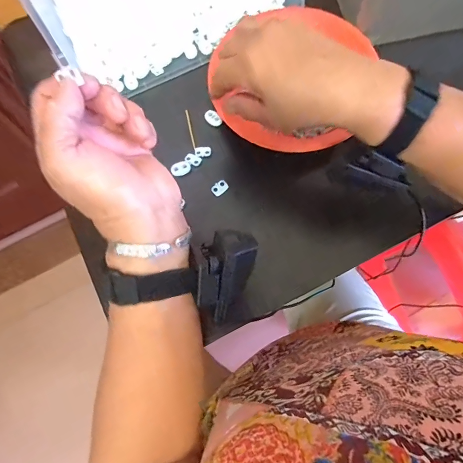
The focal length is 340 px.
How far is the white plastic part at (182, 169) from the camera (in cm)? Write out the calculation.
Edges: (170, 168), (191, 168)
Real span ≈ 2.4 cm
Span in the image = 191 - 170 = 21 px
Depth = focal length × real span / span in the image = 340 × 2.4 / 21 = 38.9 cm
